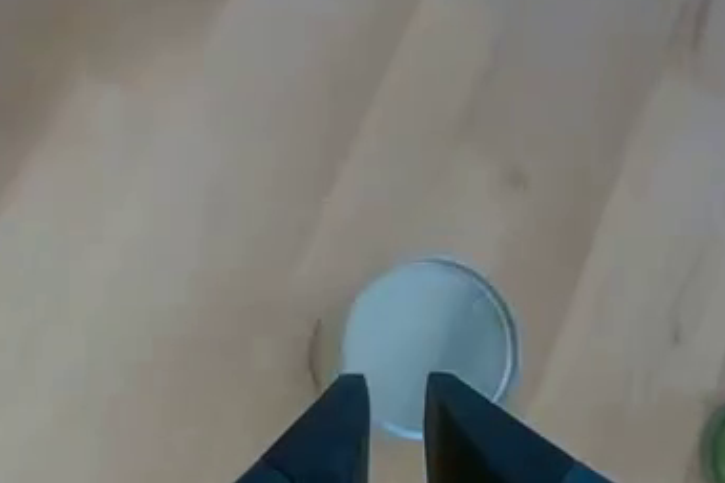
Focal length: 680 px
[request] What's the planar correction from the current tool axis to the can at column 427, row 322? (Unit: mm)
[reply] Right: 26 millimeters, then down: 44 millimeters
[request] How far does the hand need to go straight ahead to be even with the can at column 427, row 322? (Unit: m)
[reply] 0.136 meters
